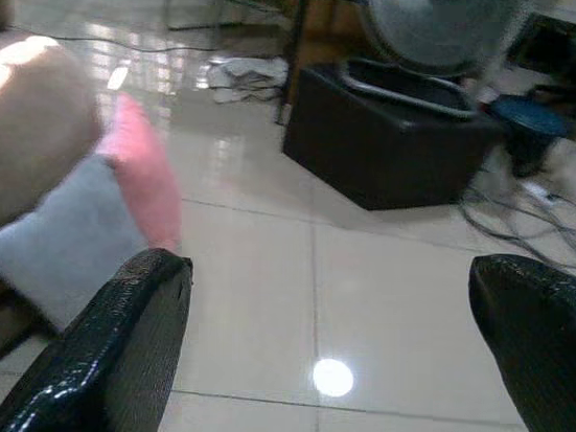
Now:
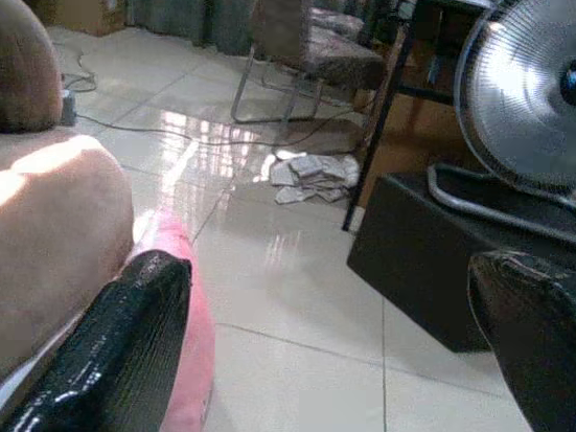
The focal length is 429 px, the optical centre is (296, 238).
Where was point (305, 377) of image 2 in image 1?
[252, 232]
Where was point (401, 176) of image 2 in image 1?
[318, 67]
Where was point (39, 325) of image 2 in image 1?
[54, 172]
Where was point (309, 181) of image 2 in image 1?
[244, 82]
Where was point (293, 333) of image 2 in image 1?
[240, 203]
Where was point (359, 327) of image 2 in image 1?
[293, 197]
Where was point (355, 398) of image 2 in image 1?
[292, 244]
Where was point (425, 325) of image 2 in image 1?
[346, 192]
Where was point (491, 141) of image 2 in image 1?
[388, 33]
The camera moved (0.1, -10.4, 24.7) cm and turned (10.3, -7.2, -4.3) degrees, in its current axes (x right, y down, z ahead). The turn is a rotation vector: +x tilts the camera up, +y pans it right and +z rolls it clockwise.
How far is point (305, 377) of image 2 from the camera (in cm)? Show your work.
In image 1: (252, 232)
Lens distortion: small
Without the rotation = (252, 232) rotated by (-10.3, 7.2, 4.3) degrees = (304, 308)
Parallax in y = 308 − 377 = -69 px
Pixels from centre = 308 − 238 = 70 px
Depth = (focal length × move down − pixels from centre × move ahead) ÷ parallax = (429 × (-10.4) − 70 × 24.7) ÷ (-69) = (-4461.6 − 1729) ÷ (-69) = -6190.6 ÷ (-69) = 89.7 cm
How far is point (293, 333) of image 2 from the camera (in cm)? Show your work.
In image 1: (240, 203)
Lens distortion: small
Without the rotation = (240, 203) rotated by (-10.3, 7.2, 4.3) degrees = (294, 278)
Parallax in y = 278 − 333 = -55 px
Pixels from centre = 278 − 238 = 40 px
Depth = (focal length × move down − pixels from centre × move ahead) ÷ parallax = (429 × (-10.4) − 40 × 24.7) ÷ (-55) = (-4461.6 − 988) ÷ (-55) = -5449.6 ÷ (-55) = 99.1 cm
